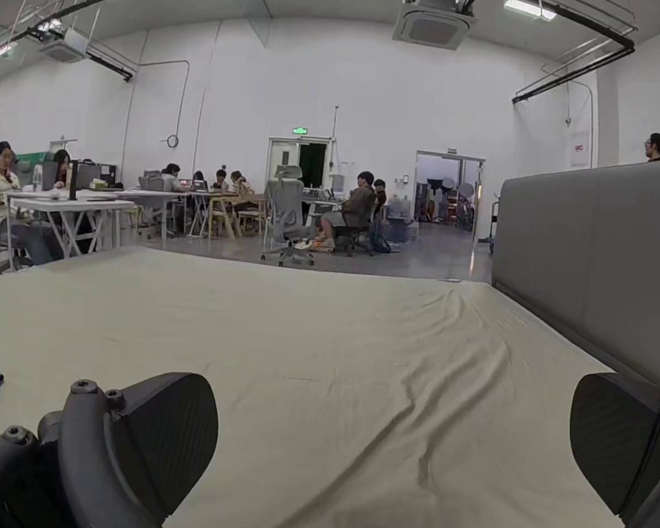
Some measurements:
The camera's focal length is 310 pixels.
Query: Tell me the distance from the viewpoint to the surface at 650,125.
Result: ~374.4 cm
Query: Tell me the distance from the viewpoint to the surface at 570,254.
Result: ~73.7 cm
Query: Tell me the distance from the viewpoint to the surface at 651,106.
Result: ~359.5 cm
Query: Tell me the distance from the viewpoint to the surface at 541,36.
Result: ~482.3 cm
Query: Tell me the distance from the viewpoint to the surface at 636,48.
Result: ~351.3 cm
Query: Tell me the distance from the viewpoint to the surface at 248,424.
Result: ~45.3 cm
